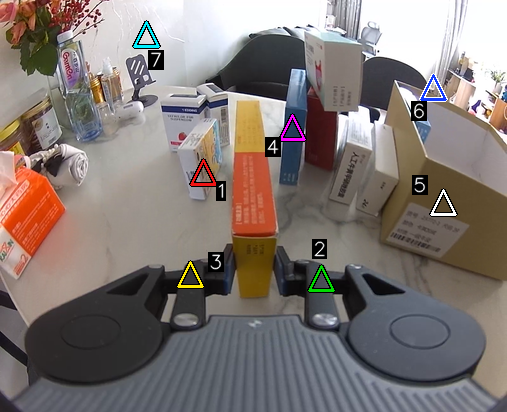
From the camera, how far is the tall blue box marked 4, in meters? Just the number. 0.246
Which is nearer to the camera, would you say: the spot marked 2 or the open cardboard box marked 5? spot marked 2
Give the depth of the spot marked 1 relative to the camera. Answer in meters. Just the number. 0.260
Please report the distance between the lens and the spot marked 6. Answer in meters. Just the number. 3.223
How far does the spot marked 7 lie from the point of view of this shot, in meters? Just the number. 0.561
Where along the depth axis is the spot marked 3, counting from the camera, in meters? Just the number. 0.089
